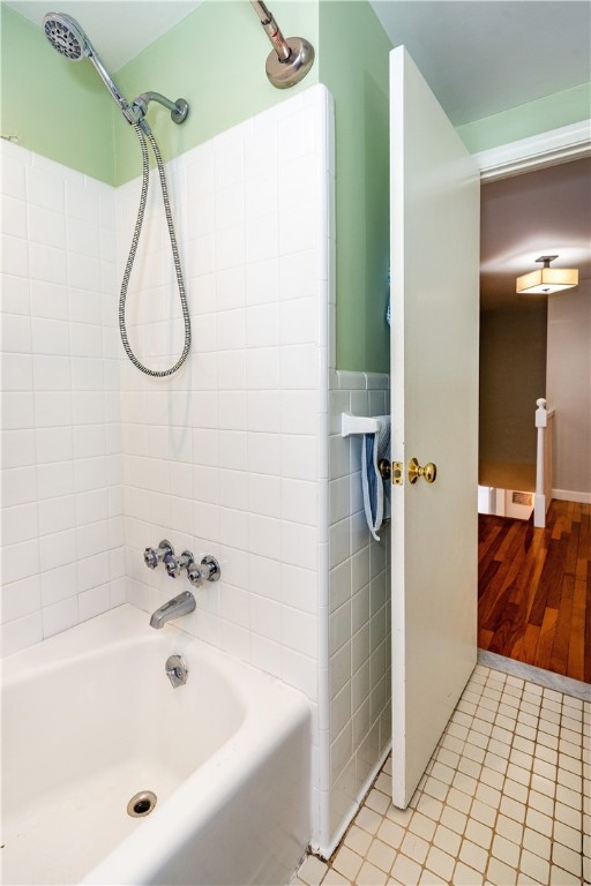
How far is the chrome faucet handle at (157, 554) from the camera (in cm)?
125.2
